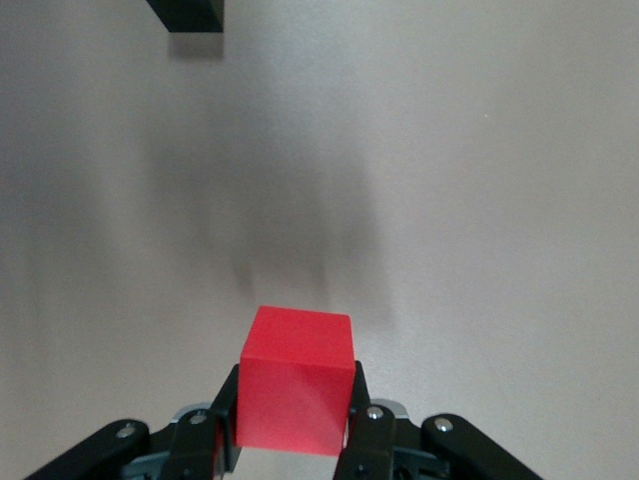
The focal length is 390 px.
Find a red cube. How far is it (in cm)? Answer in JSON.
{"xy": [298, 357], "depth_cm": 12.1}
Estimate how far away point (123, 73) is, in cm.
23.6
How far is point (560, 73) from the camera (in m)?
0.231
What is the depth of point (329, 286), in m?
0.230
